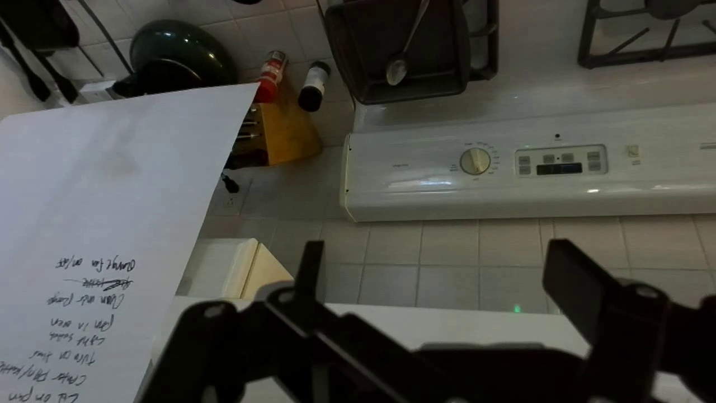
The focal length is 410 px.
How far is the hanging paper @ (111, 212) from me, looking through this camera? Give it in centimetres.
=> 58.4
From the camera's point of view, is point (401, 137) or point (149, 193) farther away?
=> point (401, 137)
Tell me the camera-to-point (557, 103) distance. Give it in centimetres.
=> 81.2
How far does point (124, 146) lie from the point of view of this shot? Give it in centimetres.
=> 66.8
